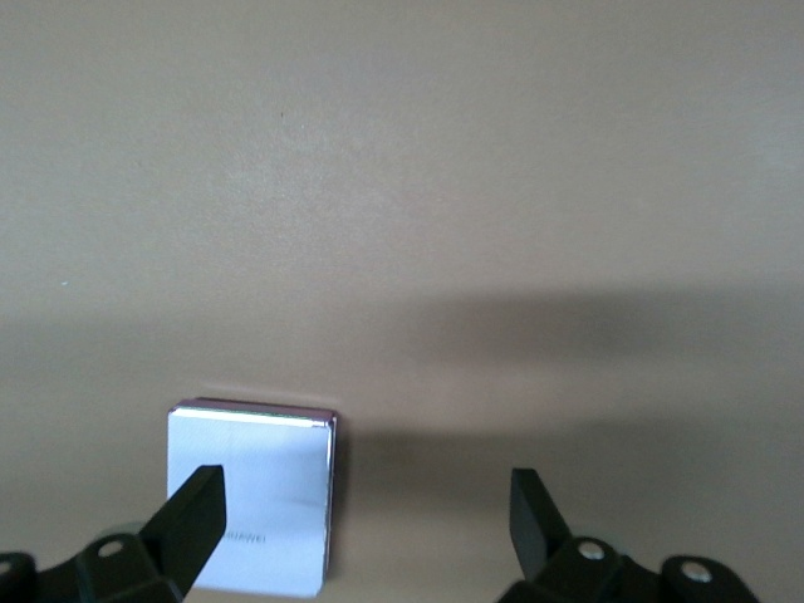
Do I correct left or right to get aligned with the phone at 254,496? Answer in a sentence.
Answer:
I'd say left.
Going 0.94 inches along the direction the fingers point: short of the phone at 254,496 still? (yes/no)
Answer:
Yes
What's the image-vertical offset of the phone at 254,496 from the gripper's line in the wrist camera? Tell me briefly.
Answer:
Should be 1.2 inches down.
